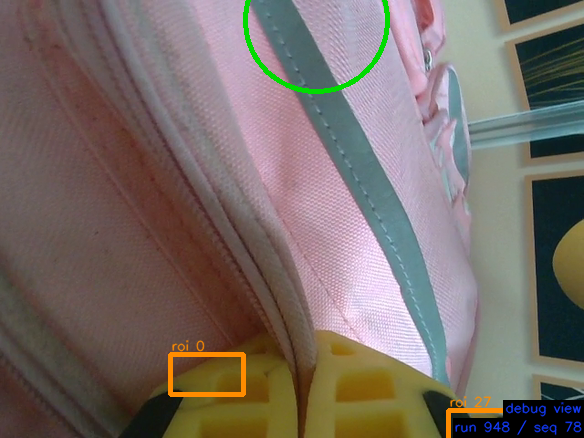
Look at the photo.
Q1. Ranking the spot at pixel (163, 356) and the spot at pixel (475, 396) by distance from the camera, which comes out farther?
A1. the spot at pixel (475, 396)

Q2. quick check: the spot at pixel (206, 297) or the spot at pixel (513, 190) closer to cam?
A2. the spot at pixel (206, 297)

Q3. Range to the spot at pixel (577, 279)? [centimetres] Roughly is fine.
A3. 60 cm

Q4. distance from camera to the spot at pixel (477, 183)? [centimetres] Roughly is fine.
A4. 71 cm

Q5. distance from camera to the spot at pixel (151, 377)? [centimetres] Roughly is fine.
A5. 8 cm

